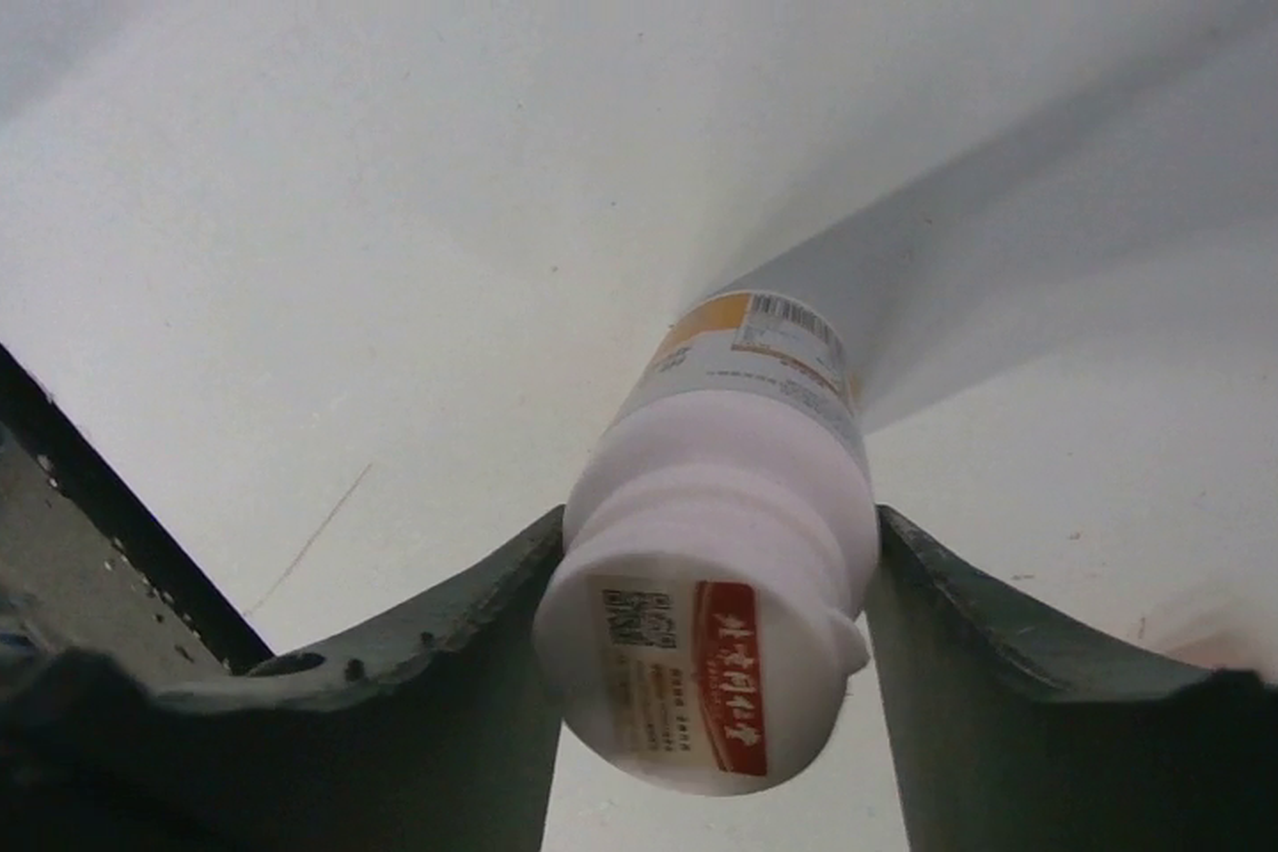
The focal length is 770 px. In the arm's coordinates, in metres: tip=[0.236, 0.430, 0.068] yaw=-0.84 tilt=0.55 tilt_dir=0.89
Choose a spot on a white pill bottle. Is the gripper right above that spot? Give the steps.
White pill bottle: at (719, 588)
Spot straight below the gripper: (722, 517)
Gap right in the picture ≈ 0.006 m
Gap up in the picture ≈ 0.020 m (measured parallel to the ground, though from here the point appears below the landing spot)
Picture right, in the arm's axes = (cos(yaw), sin(yaw)) = (cos(-0.84), sin(-0.84)) = (0.667, -0.745)
Picture up, in the arm's axes = (-sin(yaw), cos(yaw)) = (0.745, 0.667)
Move = gap right × picture right + gap up × picture up = 0.006 × (0.667, -0.745) + 0.020 × (0.745, 0.667) = (0.019, 0.009) m
Target = tip + move = (0.236, 0.430) + (0.019, 0.009) = (0.255, 0.439) m
Distance to move = √(0.019² + 0.009²) = 0.021 m
Lined up (within 0.02 m)? 0.021 ≥ 0.02, so no
